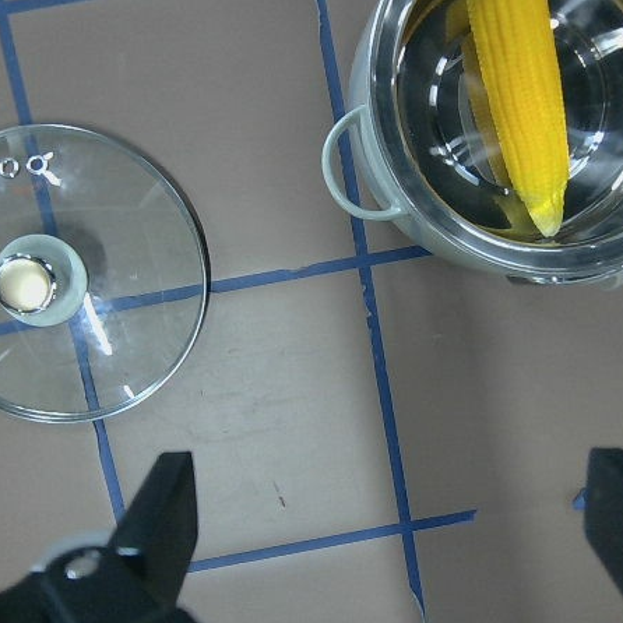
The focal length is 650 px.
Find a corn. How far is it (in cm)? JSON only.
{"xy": [513, 35], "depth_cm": 41.4}
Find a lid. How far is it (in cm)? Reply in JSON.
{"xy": [53, 266], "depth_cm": 47.0}
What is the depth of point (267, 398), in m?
0.55
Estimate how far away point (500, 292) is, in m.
0.54
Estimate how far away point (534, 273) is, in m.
0.40
